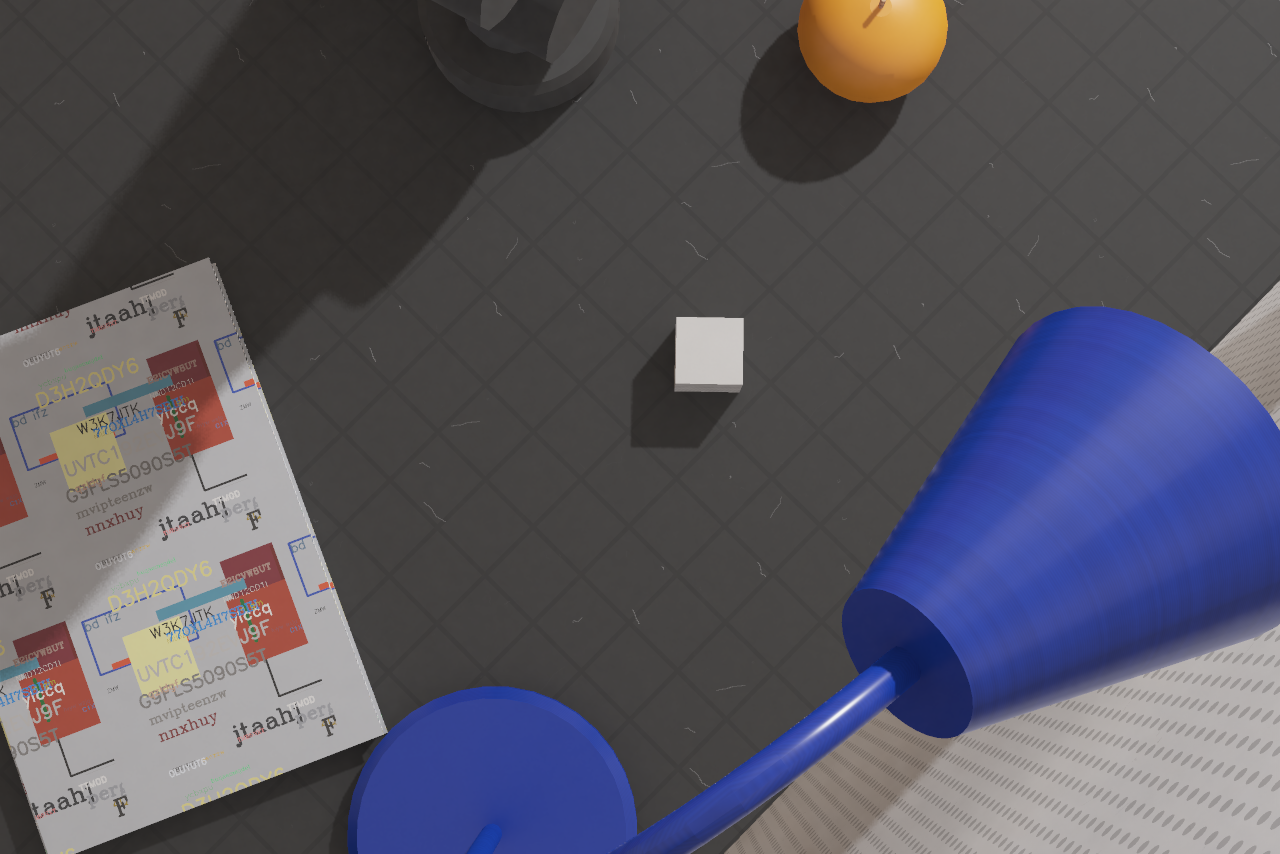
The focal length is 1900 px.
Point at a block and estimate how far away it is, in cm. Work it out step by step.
Location: (708, 354)
Opposite edges: (708, 391), (709, 317)
Size in the image = √((709 - 708)² + (391 - 317)²) = 74 px
Real size ≈ 3.4 cm
Depth = focal length × real size / size in the image = 1900 × 3.4 / 74 = 87.3 cm
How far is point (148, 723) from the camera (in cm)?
86.1
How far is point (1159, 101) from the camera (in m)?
0.904
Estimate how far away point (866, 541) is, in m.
0.884
